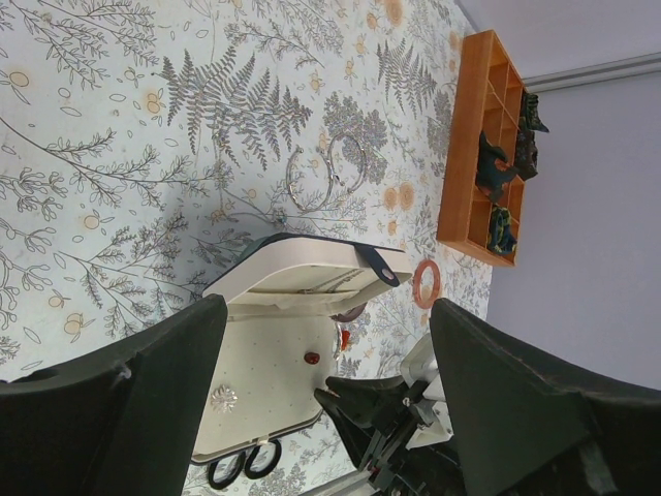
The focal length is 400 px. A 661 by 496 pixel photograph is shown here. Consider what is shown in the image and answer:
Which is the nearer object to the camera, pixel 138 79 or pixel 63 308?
pixel 63 308

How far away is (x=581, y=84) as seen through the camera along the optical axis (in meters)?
0.831

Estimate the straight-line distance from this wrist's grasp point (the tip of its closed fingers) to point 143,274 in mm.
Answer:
195

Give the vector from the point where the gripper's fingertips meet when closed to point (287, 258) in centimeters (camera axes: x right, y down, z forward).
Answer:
(-2.3, -1.6, 9.3)

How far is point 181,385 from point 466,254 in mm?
679

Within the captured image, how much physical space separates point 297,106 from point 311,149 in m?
0.043

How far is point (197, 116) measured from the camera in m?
0.314

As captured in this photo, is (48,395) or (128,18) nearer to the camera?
(48,395)

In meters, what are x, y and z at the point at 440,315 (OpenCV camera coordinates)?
(0.036, 0.021, 0.136)

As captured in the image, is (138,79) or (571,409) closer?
(571,409)

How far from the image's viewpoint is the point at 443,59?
61.5cm

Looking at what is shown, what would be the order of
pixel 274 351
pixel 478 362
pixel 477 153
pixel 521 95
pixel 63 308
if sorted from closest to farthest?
pixel 478 362 → pixel 63 308 → pixel 274 351 → pixel 477 153 → pixel 521 95

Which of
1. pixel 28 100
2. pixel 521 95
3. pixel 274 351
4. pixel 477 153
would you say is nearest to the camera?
pixel 28 100

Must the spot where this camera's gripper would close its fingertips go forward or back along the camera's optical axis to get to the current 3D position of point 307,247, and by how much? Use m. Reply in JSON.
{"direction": "forward", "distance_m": 0.097}

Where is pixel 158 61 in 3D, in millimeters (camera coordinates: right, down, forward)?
(-126, -139, 288)

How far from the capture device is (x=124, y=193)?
0.908 feet

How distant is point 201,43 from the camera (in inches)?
12.28

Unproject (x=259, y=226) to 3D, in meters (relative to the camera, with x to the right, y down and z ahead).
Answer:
(-0.067, -0.025, 0.368)

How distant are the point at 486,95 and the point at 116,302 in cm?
63.1

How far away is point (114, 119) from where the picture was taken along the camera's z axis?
0.880 ft

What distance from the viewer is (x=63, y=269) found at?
25.2cm

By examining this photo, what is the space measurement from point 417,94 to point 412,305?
0.301 metres

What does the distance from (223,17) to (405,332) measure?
1.457ft

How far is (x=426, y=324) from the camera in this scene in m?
0.630

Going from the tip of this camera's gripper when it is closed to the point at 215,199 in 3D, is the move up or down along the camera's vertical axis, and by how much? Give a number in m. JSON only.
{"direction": "up", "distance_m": 0.063}

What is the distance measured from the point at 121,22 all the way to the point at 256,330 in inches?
9.48

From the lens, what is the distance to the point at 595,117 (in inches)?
31.94
